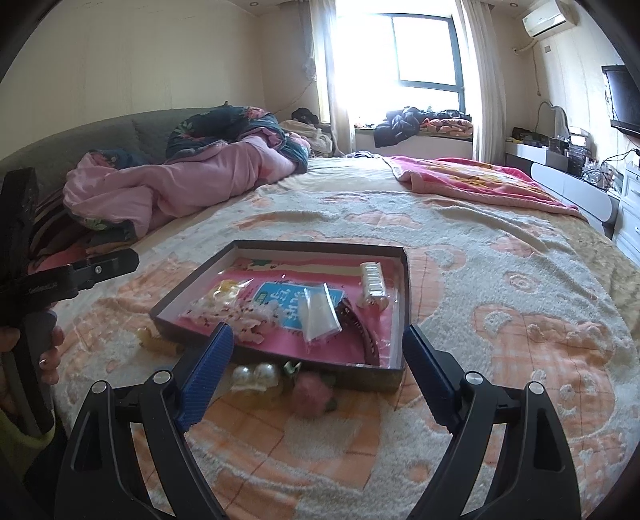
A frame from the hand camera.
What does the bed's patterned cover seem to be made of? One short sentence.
It seems to be made of soft, fuzzy fabric.
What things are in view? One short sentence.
In view are a bed with bedding, a shallow box of small items, a window with curtains, an air conditioner, a wall-mounted screen, and black gripper parts with blue pads.
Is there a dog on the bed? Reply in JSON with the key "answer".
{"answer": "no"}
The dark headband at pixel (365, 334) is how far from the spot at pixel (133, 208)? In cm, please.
around 78.4 cm
